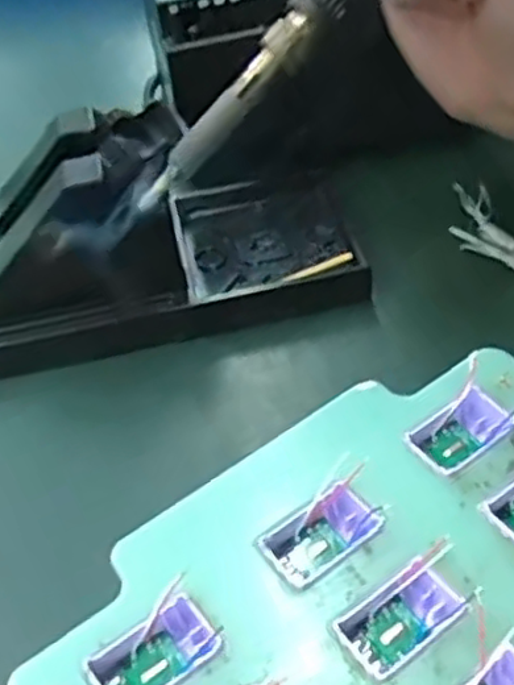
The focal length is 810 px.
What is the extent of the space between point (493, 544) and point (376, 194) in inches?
7.14

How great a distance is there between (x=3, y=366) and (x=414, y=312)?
15.9cm

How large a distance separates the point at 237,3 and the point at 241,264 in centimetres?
9.9

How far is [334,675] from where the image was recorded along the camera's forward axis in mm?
195

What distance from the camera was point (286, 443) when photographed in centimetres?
24.6

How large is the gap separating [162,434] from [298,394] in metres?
0.058

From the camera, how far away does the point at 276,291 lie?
0.313 meters

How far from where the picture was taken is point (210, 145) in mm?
235

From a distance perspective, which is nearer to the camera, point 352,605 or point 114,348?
point 352,605

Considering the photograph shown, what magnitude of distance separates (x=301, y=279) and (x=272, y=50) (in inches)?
3.97

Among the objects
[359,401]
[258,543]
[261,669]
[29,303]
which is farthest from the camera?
[29,303]

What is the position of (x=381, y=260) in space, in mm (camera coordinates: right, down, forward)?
(51, -33, 333)

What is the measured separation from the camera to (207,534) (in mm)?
226

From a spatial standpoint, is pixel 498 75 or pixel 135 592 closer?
pixel 135 592

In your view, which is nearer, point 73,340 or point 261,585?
point 261,585

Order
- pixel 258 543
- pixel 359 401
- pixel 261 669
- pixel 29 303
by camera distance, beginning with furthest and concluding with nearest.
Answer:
pixel 29 303
pixel 359 401
pixel 258 543
pixel 261 669

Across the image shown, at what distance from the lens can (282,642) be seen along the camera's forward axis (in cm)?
20.2

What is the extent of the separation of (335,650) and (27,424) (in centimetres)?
17.3

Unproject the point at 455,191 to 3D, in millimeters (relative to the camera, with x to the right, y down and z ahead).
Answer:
(87, -65, 355)

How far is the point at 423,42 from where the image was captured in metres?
0.300

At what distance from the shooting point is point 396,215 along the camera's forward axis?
13.67 inches

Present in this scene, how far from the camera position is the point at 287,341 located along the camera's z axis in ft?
1.050

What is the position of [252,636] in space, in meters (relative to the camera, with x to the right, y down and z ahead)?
(-0.001, 0.076, 0.204)
